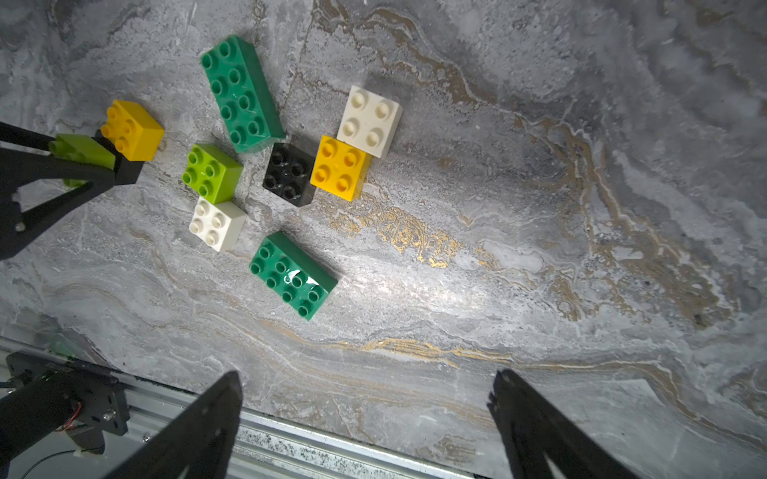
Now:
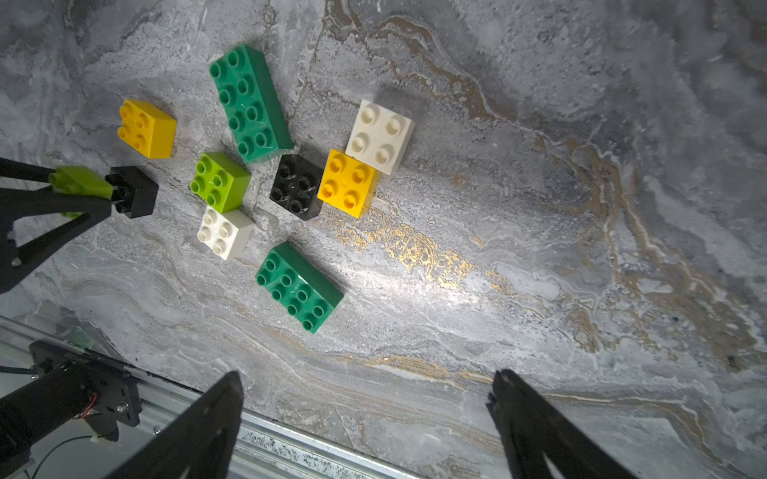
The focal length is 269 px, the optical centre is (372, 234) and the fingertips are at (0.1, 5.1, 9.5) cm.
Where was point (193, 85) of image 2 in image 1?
[183, 79]
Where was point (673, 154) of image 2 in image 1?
[636, 129]
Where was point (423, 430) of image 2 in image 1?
[419, 411]
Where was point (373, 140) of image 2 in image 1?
[363, 124]
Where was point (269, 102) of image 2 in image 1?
[260, 92]
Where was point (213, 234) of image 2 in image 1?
[206, 226]
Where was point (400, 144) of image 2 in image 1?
[388, 127]
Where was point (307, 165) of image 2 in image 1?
[299, 152]
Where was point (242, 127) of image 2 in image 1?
[234, 117]
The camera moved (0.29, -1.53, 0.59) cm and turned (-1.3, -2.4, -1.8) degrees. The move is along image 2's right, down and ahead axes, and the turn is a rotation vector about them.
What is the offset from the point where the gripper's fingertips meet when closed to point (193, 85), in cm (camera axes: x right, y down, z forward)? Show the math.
Same point in image 1: (183, 79)
Lens distortion: small
Corrected for the turn = (183, 79) rotated by (1.3, 2.4, 1.8) degrees = (202, 70)
Parallax in y = 70 - 85 = -15 px
Pixels from centre = 70 - 234 = -164 px
Depth = (focal length · move down - pixels from centre · move ahead) / parallax = (269 · (-1.53) - (-164) · 0.59) / (-15) = (-411.57 - (-96.76)) / (-15) = -314.81 / (-15) = 21.0 cm
Right of the camera ≈ -14.0 cm
Down from the camera ≈ -10.8 cm
From the fingertips = (right, down, depth) - fingertips = (-14.0, -10.8, 21.0) - (0.1, 5.1, 9.5) = (-14.1, -15.9, 11.5) cm
Would the fingertips close on that exact spot? no
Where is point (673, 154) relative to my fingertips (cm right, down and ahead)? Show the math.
Same point in image 1: (636, 129)
Lens distortion: small, but non-square pixels can throw off triangulation
Depth ≈ 13.5 cm
Right of the camera ≈ 15.2 cm
Down from the camera ≈ -3.7 cm
From the fingertips = (right, down, depth) - fingertips = (15.2, -3.7, 13.5) - (0.1, 5.1, 9.5) = (15.1, -8.8, 4.0) cm
Would the fingertips close on that exact spot? no
